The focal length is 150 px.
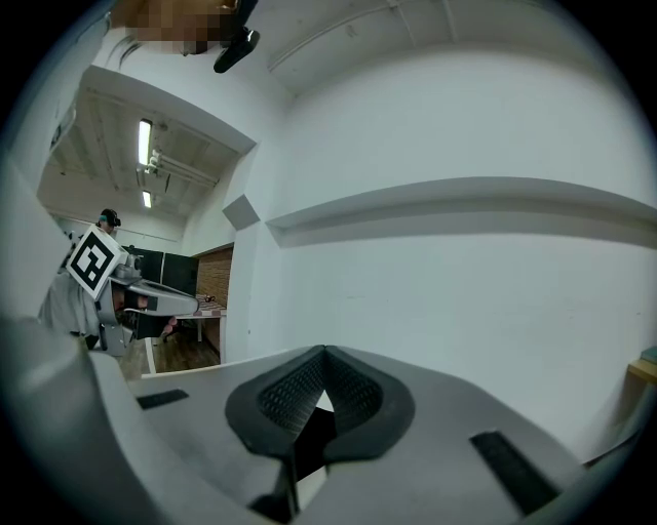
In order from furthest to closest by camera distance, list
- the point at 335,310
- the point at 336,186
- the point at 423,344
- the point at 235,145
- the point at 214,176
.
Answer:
1. the point at 214,176
2. the point at 235,145
3. the point at 335,310
4. the point at 336,186
5. the point at 423,344

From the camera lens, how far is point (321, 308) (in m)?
0.815

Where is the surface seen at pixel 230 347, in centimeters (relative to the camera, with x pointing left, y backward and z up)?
(76.5, -100.2, -62.6)

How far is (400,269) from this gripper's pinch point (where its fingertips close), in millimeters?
606

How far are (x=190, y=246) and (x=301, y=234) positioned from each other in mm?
3447

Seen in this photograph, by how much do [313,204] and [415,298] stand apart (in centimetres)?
63.6

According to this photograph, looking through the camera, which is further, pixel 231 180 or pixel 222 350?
pixel 222 350

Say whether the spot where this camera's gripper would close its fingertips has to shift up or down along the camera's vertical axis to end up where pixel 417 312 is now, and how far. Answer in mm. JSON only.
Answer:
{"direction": "down", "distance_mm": 131}

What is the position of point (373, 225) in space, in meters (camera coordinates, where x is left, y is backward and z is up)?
(-0.214, -0.720, 0.202)

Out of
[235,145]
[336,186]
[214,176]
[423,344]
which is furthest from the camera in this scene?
[214,176]

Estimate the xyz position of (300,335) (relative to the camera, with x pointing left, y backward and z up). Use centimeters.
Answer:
(17.2, -87.0, -41.4)

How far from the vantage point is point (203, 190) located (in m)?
2.885

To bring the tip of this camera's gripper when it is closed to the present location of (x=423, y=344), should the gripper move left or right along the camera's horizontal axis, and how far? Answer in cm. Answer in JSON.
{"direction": "right", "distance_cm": 38.4}

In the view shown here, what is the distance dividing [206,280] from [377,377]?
9.132 ft

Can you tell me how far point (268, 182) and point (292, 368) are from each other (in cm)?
121.3

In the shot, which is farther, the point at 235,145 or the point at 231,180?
the point at 231,180

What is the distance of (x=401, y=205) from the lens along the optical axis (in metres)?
0.649

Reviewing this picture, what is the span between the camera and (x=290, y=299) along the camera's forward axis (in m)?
0.955

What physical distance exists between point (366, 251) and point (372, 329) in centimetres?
36.1

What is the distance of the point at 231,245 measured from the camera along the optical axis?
1.475 meters

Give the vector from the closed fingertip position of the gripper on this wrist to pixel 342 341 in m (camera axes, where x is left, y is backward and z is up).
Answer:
(-0.072, -0.612, -0.321)

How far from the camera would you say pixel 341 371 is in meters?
0.086

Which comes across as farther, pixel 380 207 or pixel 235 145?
pixel 235 145

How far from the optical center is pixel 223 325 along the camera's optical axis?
1.323 metres

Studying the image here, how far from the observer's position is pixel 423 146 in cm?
46.5

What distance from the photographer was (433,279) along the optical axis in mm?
545

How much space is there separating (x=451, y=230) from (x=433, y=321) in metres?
0.374
